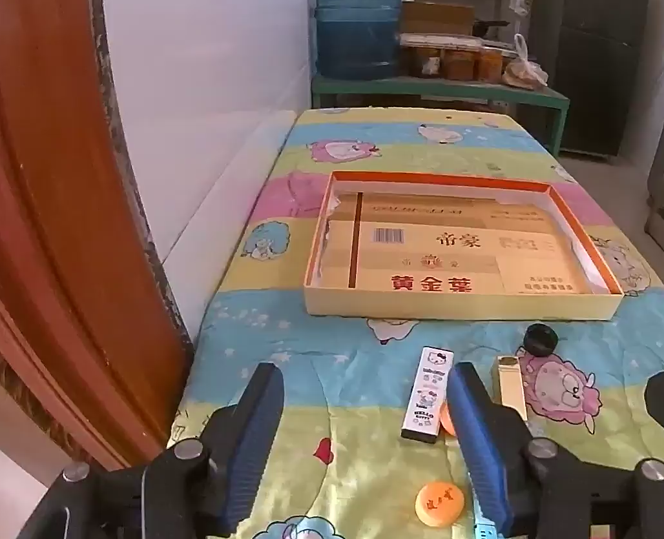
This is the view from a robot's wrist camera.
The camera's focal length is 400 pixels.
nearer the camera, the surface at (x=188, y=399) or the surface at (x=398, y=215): the surface at (x=188, y=399)
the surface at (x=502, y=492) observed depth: 6.5 cm
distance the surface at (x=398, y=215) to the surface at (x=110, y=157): 33.3 cm
